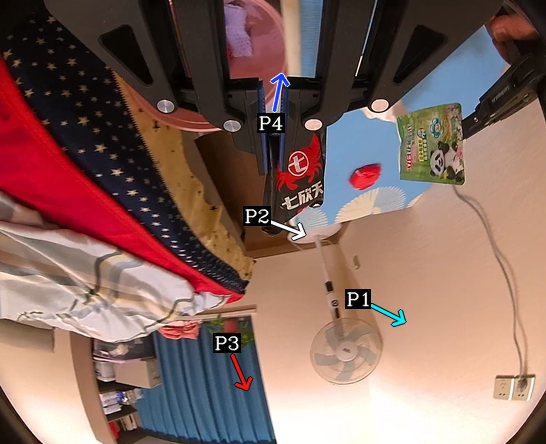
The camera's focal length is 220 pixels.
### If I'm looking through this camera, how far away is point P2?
Around 1.507 m.

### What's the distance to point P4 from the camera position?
About 0.276 m.

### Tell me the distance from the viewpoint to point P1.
Depth: 0.808 m.

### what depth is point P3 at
That's 1.735 m.

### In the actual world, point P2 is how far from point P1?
Roughly 0.894 m in a straight line.

